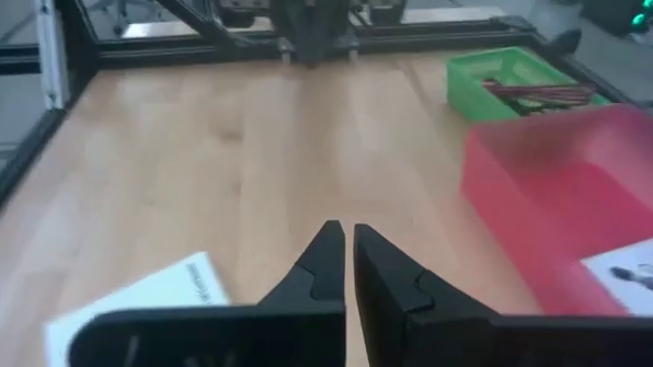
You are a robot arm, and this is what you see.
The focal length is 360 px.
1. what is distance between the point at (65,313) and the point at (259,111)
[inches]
11.8in
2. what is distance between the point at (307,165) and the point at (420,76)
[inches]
10.2in
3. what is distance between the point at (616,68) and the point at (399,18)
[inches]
111.1in
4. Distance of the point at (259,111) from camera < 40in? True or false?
true
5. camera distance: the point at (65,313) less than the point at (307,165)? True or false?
true
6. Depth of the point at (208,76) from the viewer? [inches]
20.9in
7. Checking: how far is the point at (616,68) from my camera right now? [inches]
94.6in
